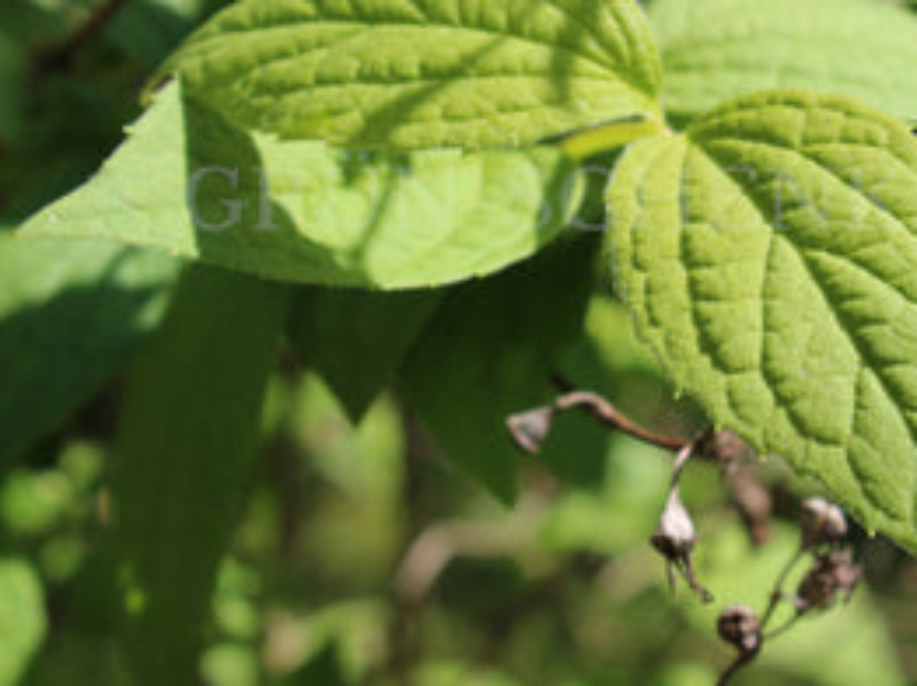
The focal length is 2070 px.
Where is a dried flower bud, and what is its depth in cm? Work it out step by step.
Location: (677, 544)
Endpoints: (673, 484), (705, 600)
Size in pixels = sqrt((705 - 673)^2 + (600 - 484)^2) = 120 px
True size: about 1.2 cm
Distance from the camera = focal length * true size / size in pixels = 2070 * 1.2 / 120 = 20.7 cm
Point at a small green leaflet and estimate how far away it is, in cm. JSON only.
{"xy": [838, 323], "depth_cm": 19.5}
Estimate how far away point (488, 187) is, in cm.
22.4
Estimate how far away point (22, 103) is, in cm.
26.5
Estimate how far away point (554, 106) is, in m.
0.21
